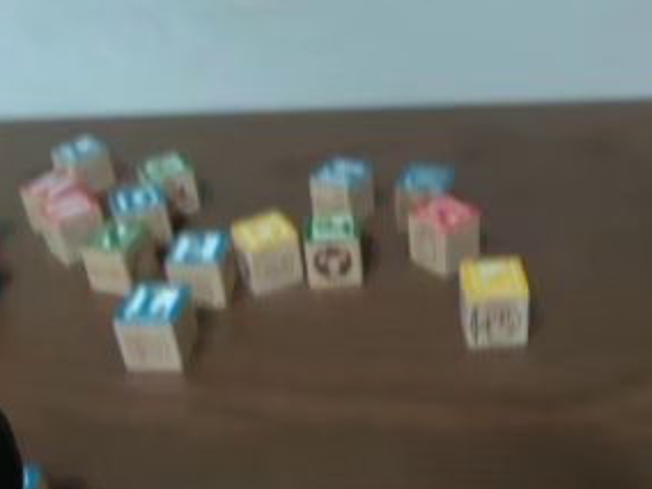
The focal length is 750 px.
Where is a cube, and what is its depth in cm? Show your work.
Position in the image: (154, 315)
Edge pixels: (156, 283), (156, 370)
Size in the image = 370 - 283 = 87 px
Real size ≈ 4.2 cm
Depth = focal length * real size / size in the image = 750 * 4.2 / 87 = 36.2 cm
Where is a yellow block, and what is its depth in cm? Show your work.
Position in the image: (497, 281)
Edge pixels: (462, 278), (524, 278)
Size in the image = 524 - 462 = 62 px
Real size ≈ 3.0 cm
Depth = focal length * real size / size in the image = 750 * 3.0 / 62 = 36.3 cm
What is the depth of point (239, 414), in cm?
33.6
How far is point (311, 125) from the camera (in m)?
0.611
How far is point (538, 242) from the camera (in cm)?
44.1
